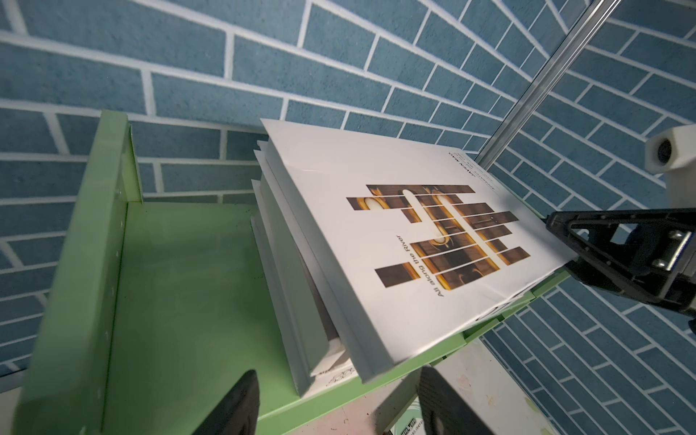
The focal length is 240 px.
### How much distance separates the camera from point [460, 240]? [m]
0.178 m

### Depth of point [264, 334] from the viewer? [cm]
19.2 cm

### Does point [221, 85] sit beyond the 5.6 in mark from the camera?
yes

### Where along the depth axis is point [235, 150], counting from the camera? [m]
0.287 m

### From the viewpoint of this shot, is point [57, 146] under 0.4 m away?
yes

